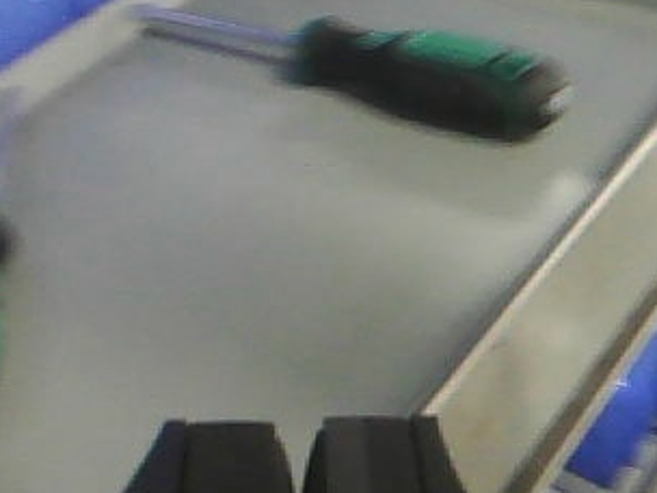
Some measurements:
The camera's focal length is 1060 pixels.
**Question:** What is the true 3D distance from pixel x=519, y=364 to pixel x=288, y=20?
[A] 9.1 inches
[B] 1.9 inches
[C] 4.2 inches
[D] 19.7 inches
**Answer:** A

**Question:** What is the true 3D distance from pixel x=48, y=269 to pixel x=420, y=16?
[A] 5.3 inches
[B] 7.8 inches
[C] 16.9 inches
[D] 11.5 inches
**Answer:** B

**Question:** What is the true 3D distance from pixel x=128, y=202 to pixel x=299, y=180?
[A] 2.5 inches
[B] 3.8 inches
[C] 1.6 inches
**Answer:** A

